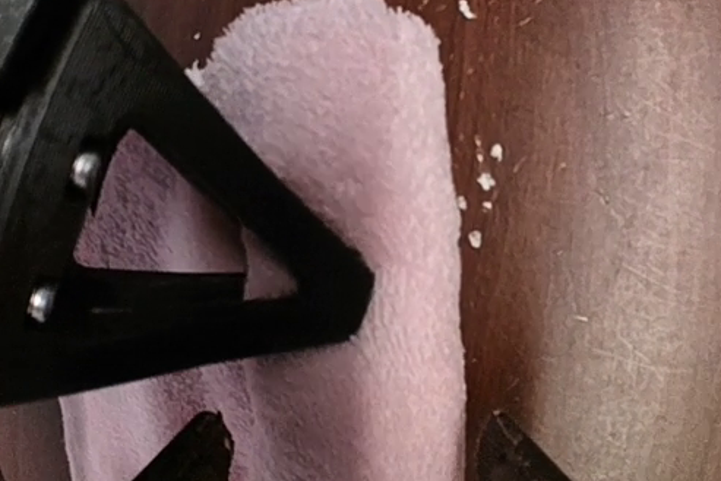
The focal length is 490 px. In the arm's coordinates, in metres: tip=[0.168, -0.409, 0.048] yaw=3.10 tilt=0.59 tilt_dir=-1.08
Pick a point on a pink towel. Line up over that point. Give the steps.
Pink towel: pixel (348, 430)
Going straight down, the gripper lands at: (383, 400)
Error right in the image: about -0.009 m
Error up in the image: about -0.009 m
Image right, in the arm's axes = (cos(yaw), sin(yaw)) = (cos(3.10), sin(3.10)) = (-0.999, 0.042)
Image up, in the arm's axes = (-sin(yaw), cos(yaw)) = (-0.042, -0.999)
Move = error right * image right + error up * image up = -0.009 * (-0.999, 0.042) + (-0.009) * (-0.042, -0.999) = (0.009, 0.009) m
Goal = tip + move = (0.168, -0.409) + (0.009, 0.009) = (0.177, -0.400) m
Distance to move = sqrt(0.009^2 + 0.009^2) = 0.013 m
Lined up before the move (within 0.02 m)? 0.013 < 0.02, so yes
